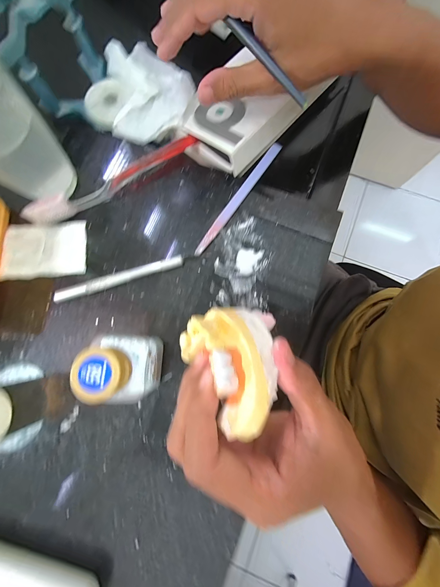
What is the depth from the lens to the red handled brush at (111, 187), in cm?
22.4
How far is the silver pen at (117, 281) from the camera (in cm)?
21.3
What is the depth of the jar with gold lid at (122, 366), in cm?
16.9
